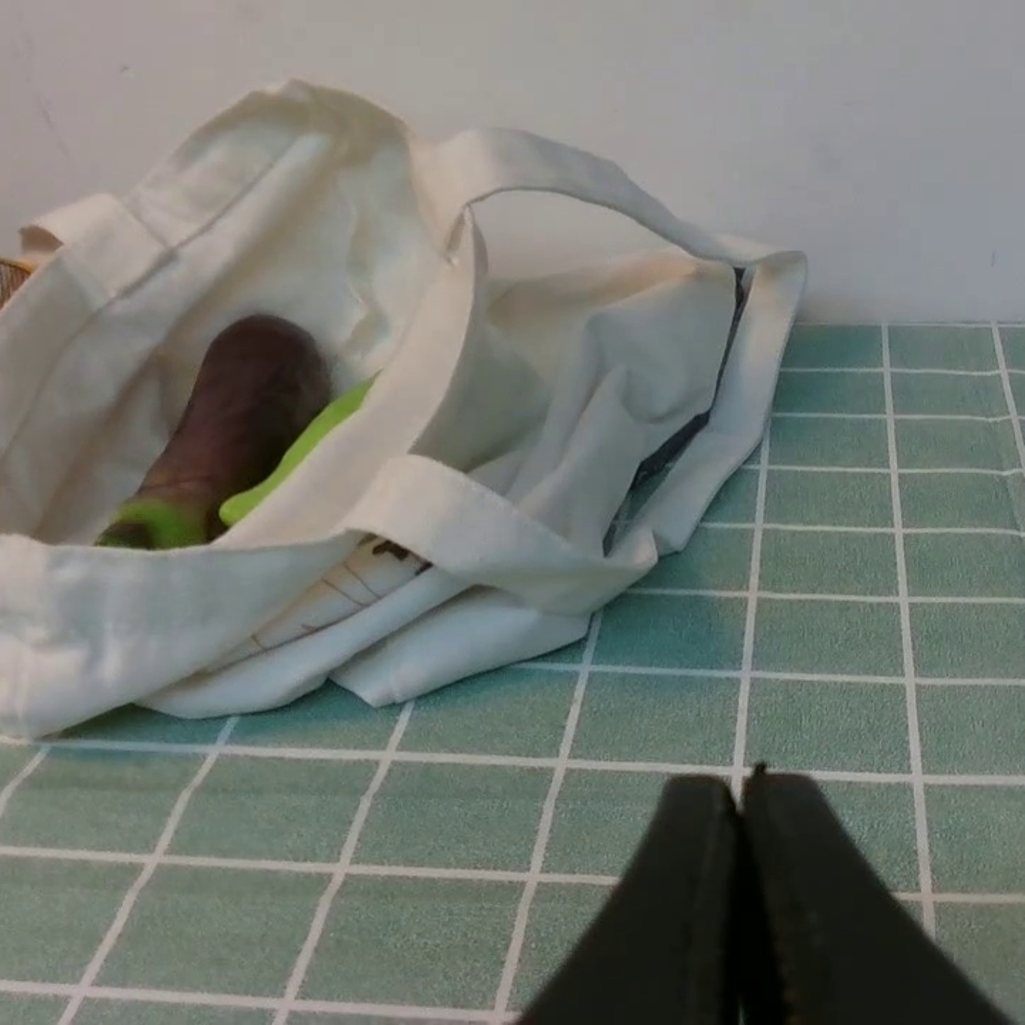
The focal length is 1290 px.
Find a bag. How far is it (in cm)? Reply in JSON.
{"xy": [420, 567], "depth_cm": 36.0}
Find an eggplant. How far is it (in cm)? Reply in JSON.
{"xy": [262, 375], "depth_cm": 43.9}
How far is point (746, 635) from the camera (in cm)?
39.3
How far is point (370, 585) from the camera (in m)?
0.36
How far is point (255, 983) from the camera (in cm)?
29.3
